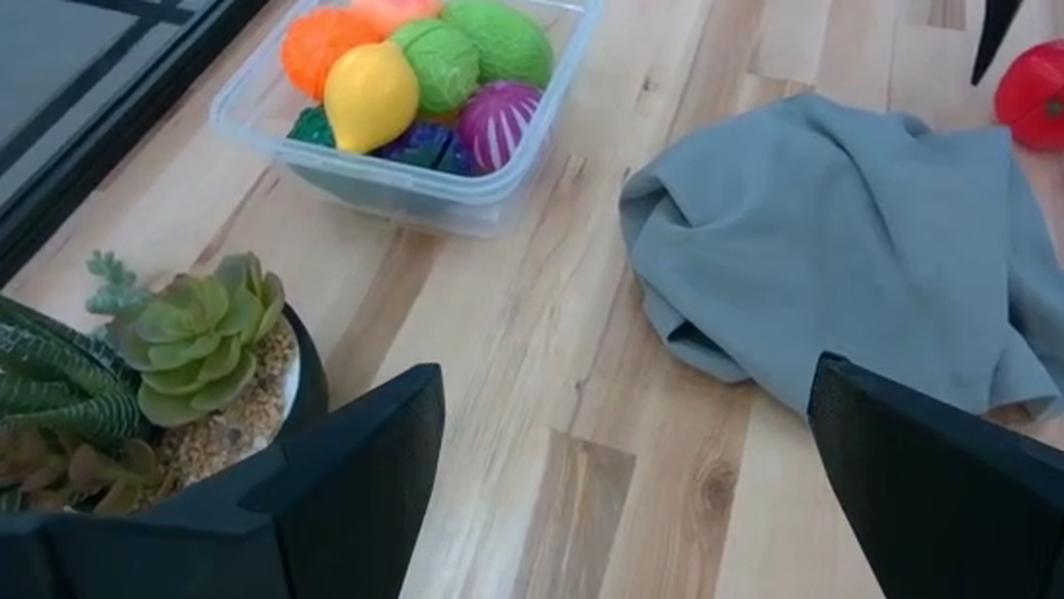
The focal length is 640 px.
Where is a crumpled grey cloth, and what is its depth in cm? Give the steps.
Location: (871, 254)
Edges: (629, 254), (1056, 257)
Span in the image = sqrt((1056 - 629)^2 + (257 - 254)^2) = 427 px
Physical span: about 19.3 cm
Distance = focal length * physical span / span in the image = 640 * 19.3 / 427 = 28.9 cm
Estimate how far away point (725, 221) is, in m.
0.279
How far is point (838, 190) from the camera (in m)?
0.292
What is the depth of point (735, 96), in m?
0.396
